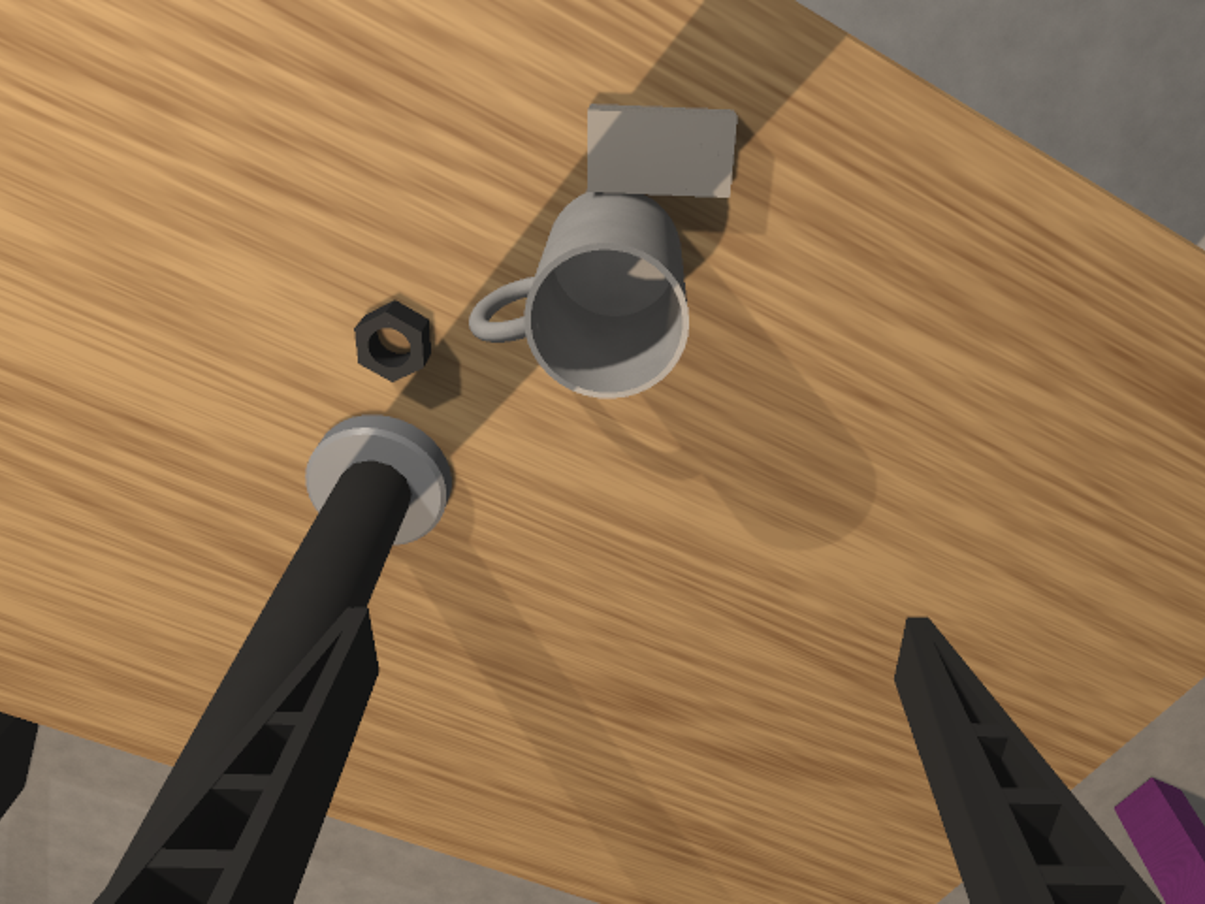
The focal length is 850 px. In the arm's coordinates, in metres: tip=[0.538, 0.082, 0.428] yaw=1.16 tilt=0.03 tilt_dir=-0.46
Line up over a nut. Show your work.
Nut: at (381, 355)
Where the gripper would land: (643, 190)
Offset right in the image ≈ -0.155 m
Offset up in the image ≈ -0.099 m
Image right, in the arm's axes = (cos(yaw), sin(yaw)) = (cos(1.16), sin(1.16)) = (0.399, 0.917)
Image up, in the arm's axes = (-sin(yaw), cos(yaw)) = (-0.917, 0.399)
Move = offset right × image right + offset up × image up = -0.155 × (0.399, 0.917) + (-0.099) × (-0.917, 0.399) = (0.029, -0.182) m
Target = tip + move = (0.538, 0.082) + (0.029, -0.182) = (0.567, -0.100) m
Length of the move = √(0.029² + (-0.182)²) = 0.184 m
Lined up before the move (within 0.02 m)? 0.184 ≥ 0.02, so no
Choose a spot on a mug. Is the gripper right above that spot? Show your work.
Mug: at (601, 298)
Where the gripper would land: (643, 190)
Offset right in the image ≈ -0.024 m
Offset up in the image ≈ -0.065 m
Image right, in the arm's axes = (cos(yaw), sin(yaw)) = (cos(1.16), sin(1.16)) = (0.399, 0.917)
Image up, in the arm's axes = (-sin(yaw), cos(yaw)) = (-0.917, 0.399)
Move = offset right × image right + offset up × image up = -0.024 × (0.399, 0.917) + (-0.065) × (-0.917, 0.399) = (0.050, -0.048) m
Target = tip + move = (0.538, 0.082) + (0.050, -0.048) = (0.588, 0.034) m
Length of the move = √(0.050² + (-0.048)²) = 0.069 m
Lined up (within 0.02 m)? 0.069 ≥ 0.02, so no
